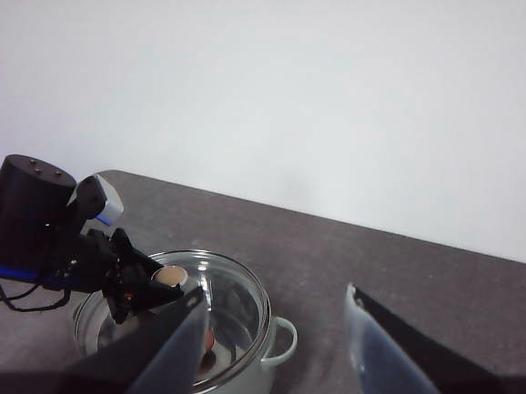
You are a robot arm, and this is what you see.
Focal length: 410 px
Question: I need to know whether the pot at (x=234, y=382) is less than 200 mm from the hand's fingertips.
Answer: no

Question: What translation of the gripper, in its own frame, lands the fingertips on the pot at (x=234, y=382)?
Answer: left: 47 mm, down: 270 mm, forward: 250 mm

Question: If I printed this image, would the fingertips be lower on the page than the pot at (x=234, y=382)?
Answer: no

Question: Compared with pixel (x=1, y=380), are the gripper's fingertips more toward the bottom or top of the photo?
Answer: top

